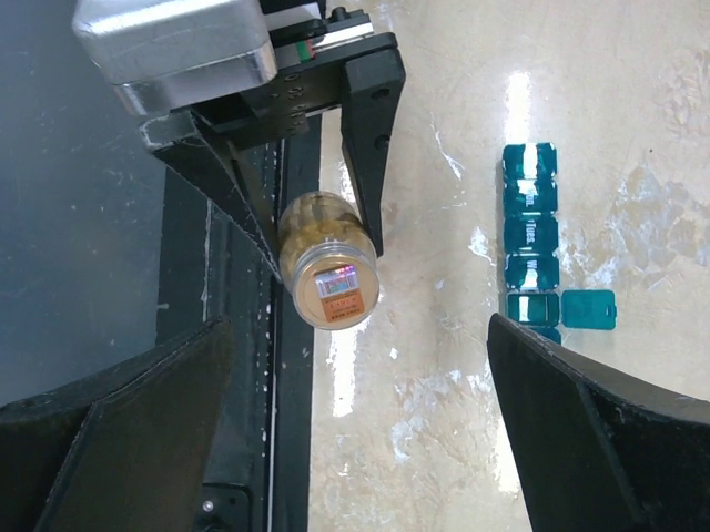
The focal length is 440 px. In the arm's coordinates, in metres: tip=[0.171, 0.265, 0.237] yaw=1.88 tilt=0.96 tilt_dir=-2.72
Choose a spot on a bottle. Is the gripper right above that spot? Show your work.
Bottle: at (326, 257)
Spot straight below the gripper: (407, 314)
Offset right in the image ≈ -0.022 m
Offset up in the image ≈ 0.028 m
Image right, in the arm's axes = (cos(yaw), sin(yaw)) = (cos(1.88), sin(1.88)) = (-0.304, 0.953)
Image up, in the arm's axes = (-sin(yaw), cos(yaw)) = (-0.953, -0.304)
Move = offset right * image right + offset up * image up = -0.022 * (-0.304, 0.953) + 0.028 * (-0.953, -0.304) = (-0.020, -0.029) m
Goal = tip + move = (0.171, 0.265) + (-0.020, -0.029) = (0.151, 0.236) m
Distance to move = sqrt((-0.020)^2 + (-0.029)^2) = 0.035 m
Lined up (within 0.02 m)? 0.035 >= 0.02, so no
